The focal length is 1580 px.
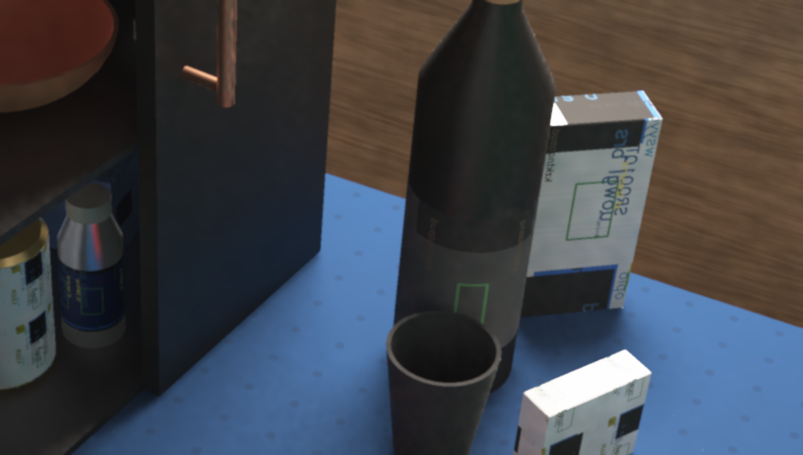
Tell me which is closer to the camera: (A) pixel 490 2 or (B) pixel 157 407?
(A) pixel 490 2

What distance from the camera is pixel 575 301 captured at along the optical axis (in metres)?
1.188

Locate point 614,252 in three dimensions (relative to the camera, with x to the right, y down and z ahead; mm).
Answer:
(157, 19, 1168)

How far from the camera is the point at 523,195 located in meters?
1.016

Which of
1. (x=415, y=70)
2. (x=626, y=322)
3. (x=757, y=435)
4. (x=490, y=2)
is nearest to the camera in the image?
(x=490, y=2)

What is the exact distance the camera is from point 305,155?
1143 mm

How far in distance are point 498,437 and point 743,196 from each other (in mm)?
505

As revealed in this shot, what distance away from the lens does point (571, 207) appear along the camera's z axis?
44.55 inches

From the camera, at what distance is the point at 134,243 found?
1.210m

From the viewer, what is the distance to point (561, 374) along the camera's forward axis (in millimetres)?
1136

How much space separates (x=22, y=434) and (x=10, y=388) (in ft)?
0.137

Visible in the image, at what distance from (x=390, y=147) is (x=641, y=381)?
640 millimetres

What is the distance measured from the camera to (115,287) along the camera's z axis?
42.86 inches

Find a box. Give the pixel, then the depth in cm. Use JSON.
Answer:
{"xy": [591, 202], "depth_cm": 113.4}

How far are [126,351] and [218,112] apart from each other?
203 mm

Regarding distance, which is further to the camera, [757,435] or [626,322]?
[626,322]

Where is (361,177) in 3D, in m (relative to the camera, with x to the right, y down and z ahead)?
(-0.042, -0.052, 1.660)

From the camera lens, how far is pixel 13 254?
100.9cm
